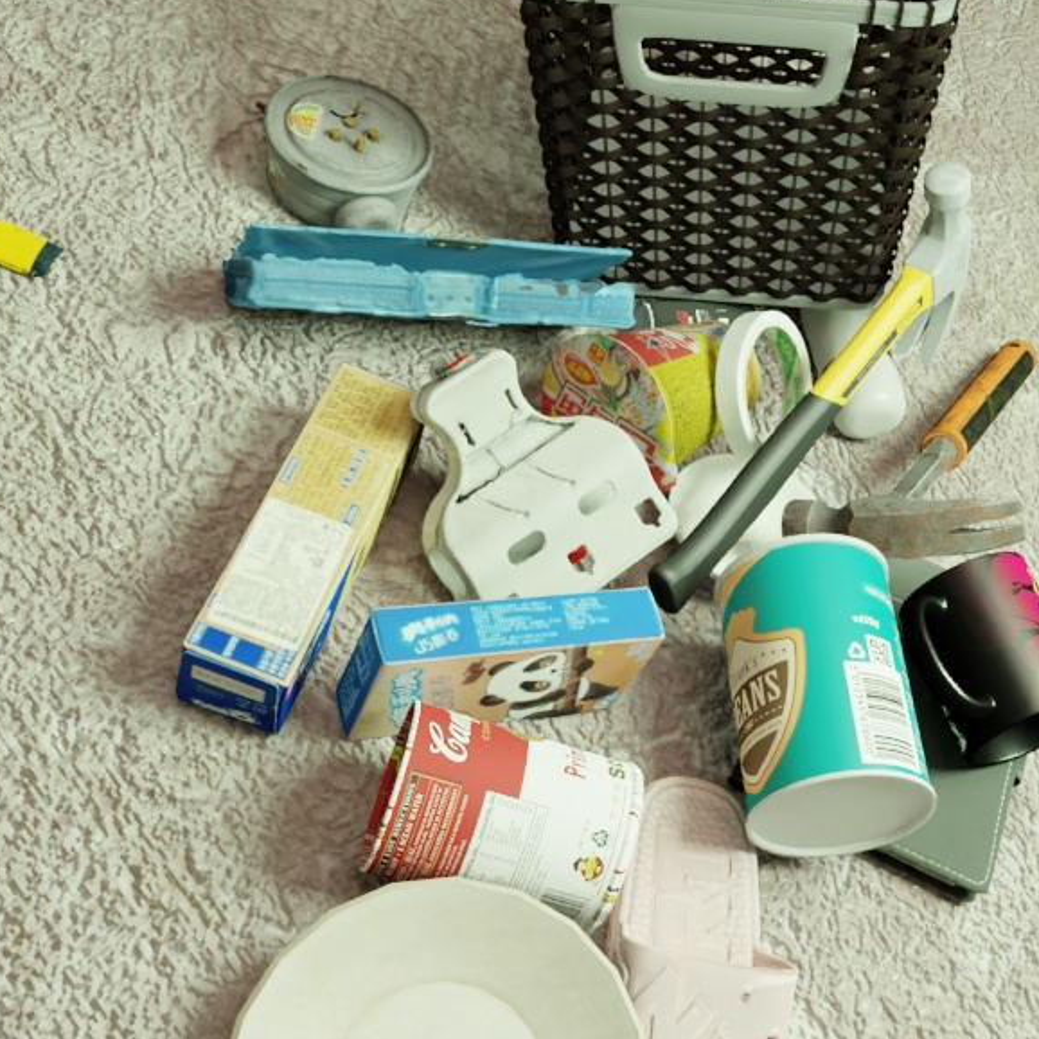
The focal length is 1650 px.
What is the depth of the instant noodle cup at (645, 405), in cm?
100.6
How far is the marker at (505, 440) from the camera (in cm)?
97.6
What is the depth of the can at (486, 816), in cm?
80.9
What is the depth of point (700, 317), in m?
1.07
